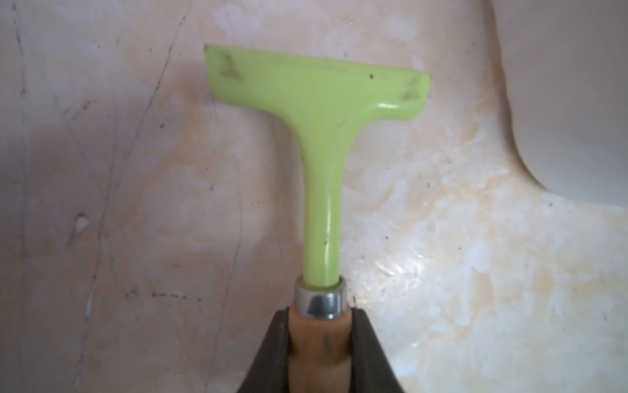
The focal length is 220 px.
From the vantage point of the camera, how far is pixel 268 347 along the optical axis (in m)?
0.066

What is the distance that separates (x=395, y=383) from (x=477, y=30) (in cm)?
15.5

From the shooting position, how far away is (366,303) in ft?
0.359

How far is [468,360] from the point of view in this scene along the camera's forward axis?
114mm

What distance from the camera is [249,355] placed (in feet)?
0.339

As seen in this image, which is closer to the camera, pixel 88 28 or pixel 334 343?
pixel 334 343

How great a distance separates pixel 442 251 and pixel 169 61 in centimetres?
15.5

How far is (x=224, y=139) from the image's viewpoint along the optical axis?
10.4cm

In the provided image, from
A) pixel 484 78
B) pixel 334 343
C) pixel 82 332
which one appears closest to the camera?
pixel 334 343

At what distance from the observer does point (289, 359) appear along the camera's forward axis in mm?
72

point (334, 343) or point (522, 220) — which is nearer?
point (334, 343)

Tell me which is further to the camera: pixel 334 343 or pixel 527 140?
pixel 527 140

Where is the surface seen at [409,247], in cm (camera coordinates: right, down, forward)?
(4.8, 2.4, 11.2)

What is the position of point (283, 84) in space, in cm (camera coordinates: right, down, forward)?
(-0.9, -3.3, 7.0)

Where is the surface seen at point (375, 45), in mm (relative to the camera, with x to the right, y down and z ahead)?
(31, -70, 112)

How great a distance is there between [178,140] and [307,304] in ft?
0.284

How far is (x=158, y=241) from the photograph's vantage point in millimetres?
101

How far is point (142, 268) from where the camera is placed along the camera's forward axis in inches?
3.93

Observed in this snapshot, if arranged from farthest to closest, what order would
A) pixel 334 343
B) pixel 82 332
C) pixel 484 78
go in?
1. pixel 484 78
2. pixel 82 332
3. pixel 334 343

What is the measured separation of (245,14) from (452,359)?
0.619 feet

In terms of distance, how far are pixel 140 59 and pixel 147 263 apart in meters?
0.084

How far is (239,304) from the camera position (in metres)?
0.104

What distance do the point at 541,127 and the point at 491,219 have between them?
0.045 metres
